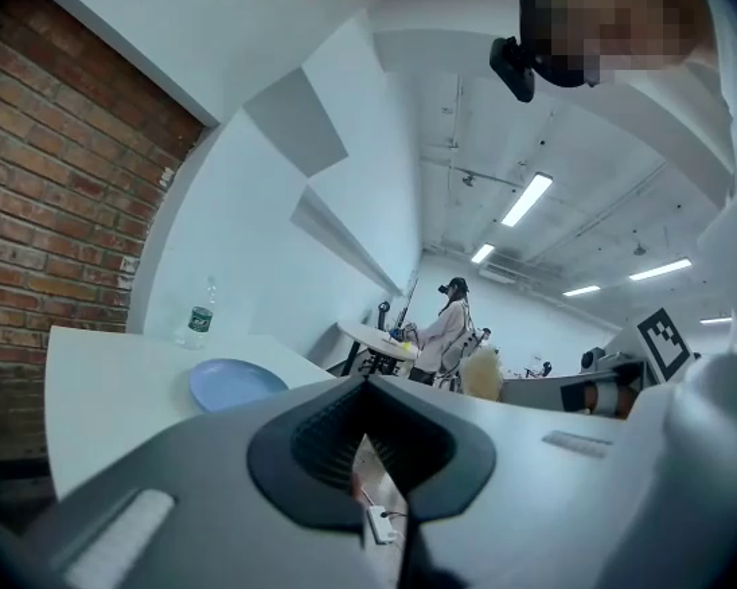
**Question:** From the camera's point of view, which is nearer: the spot at (537,206) or the plate near (237,383)?
**Answer:** The plate near (237,383), I think.

**Question:** Which is nearest the camera out of the spot at (417,319) and the spot at (386,136)?
**Answer:** The spot at (386,136) is nearer the lens.

**Question:** distance camera the spot at (412,121)
Use cm.
**Answer:** The depth is 157 cm.

**Question:** Depth of the spot at (336,158) from the viewer? Use cm.
**Answer:** Estimated at 70 cm.

**Question:** I need to know: is the spot at (453,180) over 600 cm from the camera? Answer yes or no.
**Answer:** No

**Question:** Measure the straight-line distance from the spot at (386,136) to the plate near (237,383). Use cm.
**Answer:** The distance is about 171 cm.

**Question:** Distance from the spot at (336,158) to the spot at (388,249)? Use cm.
**Answer:** approx 169 cm

